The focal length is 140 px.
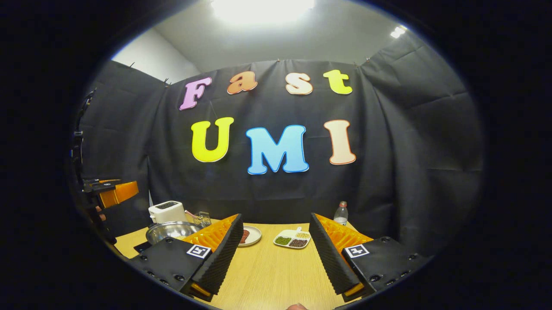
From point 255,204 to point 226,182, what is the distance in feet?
0.786

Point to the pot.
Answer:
[169, 230]

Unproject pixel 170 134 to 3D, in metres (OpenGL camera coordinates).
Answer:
(-0.815, 0.208, -0.813)

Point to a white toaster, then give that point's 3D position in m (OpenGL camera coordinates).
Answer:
[167,211], at (-0.554, -0.304, -0.488)

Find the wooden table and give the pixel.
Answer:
(271, 271)

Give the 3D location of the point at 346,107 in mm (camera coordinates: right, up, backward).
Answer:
(483, 404, -820)

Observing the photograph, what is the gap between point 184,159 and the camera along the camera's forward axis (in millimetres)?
817

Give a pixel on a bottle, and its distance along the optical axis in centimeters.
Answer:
[340,214], 49.4 centimeters

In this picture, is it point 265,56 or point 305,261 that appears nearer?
point 305,261

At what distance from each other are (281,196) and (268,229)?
0.233m

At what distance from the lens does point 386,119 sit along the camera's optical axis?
69.8 cm

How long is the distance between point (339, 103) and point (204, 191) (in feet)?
3.764

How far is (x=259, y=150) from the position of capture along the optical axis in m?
0.814

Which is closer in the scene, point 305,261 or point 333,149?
point 305,261

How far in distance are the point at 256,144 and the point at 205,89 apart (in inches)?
28.94

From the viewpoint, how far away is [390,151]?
70.1cm

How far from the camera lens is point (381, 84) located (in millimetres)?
678

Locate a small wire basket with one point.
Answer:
(201, 218)

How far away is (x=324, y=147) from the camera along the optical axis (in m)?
0.795

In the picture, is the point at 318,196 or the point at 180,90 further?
the point at 180,90

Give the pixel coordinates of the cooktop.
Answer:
[141,246]

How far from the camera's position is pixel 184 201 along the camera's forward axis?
786 millimetres

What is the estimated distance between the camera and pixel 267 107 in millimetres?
862
